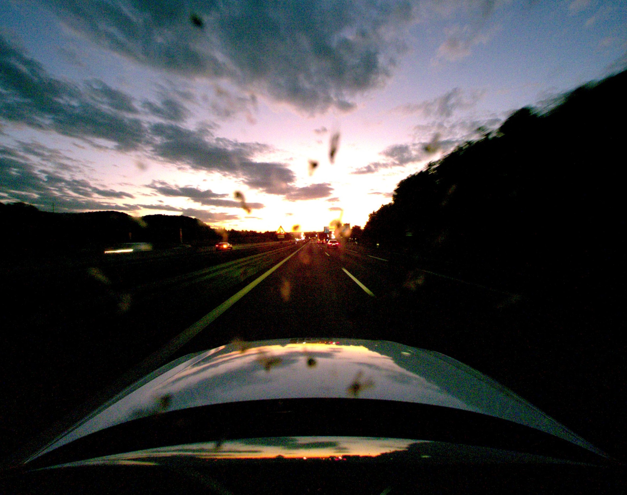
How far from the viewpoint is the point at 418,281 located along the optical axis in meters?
9.28

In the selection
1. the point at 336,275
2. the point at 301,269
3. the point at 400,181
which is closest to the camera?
the point at 336,275

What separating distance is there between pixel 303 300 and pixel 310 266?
8.18 meters

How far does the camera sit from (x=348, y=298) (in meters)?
6.78

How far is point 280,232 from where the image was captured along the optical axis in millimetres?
30100

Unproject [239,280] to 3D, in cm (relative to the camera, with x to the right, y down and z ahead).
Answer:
(-280, 122, 1005)

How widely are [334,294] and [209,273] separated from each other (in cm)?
381

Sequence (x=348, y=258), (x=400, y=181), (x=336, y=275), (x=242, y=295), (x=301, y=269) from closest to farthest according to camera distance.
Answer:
(x=242, y=295) → (x=336, y=275) → (x=301, y=269) → (x=348, y=258) → (x=400, y=181)

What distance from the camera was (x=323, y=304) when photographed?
20.5 feet

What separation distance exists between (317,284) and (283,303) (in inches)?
109

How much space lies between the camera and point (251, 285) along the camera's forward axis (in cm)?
893

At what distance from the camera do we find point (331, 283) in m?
9.03

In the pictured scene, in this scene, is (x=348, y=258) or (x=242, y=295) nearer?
(x=242, y=295)

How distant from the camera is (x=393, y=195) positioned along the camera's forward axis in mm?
59849

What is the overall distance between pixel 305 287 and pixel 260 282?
75.5 inches

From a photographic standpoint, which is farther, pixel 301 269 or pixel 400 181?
pixel 400 181

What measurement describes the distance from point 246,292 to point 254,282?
1.78 metres

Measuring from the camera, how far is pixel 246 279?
1012cm

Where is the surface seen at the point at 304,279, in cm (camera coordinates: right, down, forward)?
(-33, 120, 1014)

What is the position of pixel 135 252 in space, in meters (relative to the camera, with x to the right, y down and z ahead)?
(-21.43, 0.61, 31.35)

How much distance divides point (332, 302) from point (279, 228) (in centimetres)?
2431

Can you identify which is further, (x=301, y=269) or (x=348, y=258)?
(x=348, y=258)

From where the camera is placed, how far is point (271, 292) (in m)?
7.59
